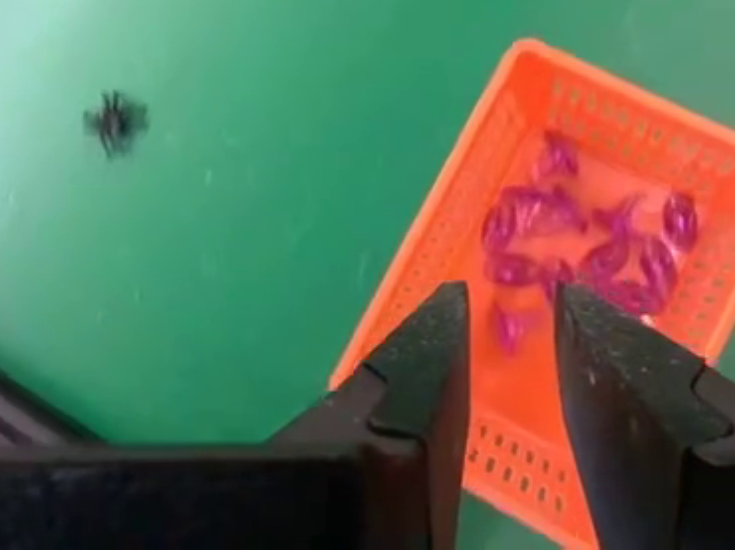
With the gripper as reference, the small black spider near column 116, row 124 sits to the left.
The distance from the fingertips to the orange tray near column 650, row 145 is 0.164 metres.
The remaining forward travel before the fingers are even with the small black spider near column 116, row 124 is 0.213 metres.
